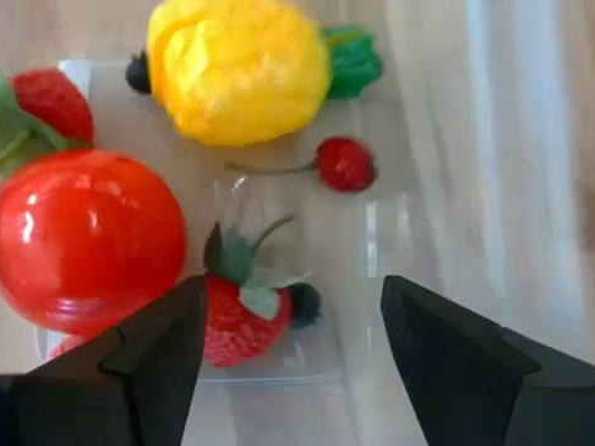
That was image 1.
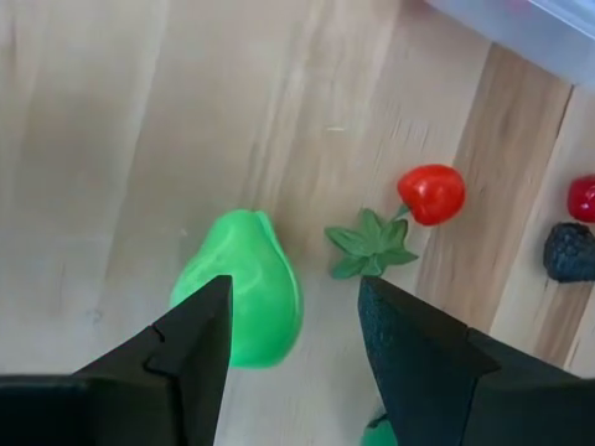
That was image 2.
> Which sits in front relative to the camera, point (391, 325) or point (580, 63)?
Point (391, 325)
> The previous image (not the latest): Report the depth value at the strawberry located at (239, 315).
128 millimetres
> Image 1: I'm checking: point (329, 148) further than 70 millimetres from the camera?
Yes
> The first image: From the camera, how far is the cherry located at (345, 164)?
149 millimetres
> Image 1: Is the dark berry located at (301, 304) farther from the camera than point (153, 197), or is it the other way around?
The dark berry located at (301, 304)
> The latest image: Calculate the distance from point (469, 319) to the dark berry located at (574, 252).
53 millimetres
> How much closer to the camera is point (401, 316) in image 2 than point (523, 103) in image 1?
97 millimetres
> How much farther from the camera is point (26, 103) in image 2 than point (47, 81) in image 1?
33 millimetres
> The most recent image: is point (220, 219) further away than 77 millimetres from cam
Yes
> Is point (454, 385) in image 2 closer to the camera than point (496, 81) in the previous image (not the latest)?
Yes
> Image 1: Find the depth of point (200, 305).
92 millimetres
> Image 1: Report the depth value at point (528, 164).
176 millimetres
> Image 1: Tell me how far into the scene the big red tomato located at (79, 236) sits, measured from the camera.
98 millimetres
